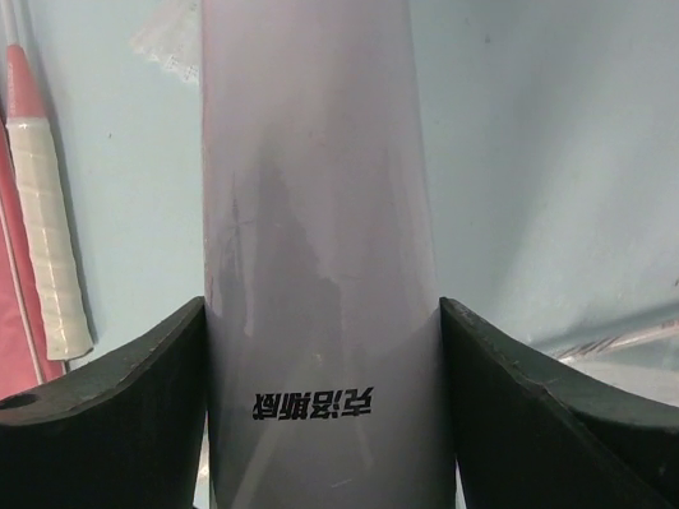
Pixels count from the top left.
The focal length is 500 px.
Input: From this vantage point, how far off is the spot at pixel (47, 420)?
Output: Roughly 2.4 inches.
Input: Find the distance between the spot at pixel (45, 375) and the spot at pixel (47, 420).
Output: Roughly 13.8 inches.
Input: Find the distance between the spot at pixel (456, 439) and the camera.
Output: Roughly 4.8 inches.
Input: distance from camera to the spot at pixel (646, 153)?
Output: Roughly 8.6 inches.
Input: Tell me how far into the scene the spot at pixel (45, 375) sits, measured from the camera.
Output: Roughly 14.1 inches.
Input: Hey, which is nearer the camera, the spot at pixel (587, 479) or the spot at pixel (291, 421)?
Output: The spot at pixel (587, 479).
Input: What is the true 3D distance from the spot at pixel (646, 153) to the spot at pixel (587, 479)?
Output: Roughly 7.9 inches.
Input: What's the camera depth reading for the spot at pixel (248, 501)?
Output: Roughly 4.3 inches.
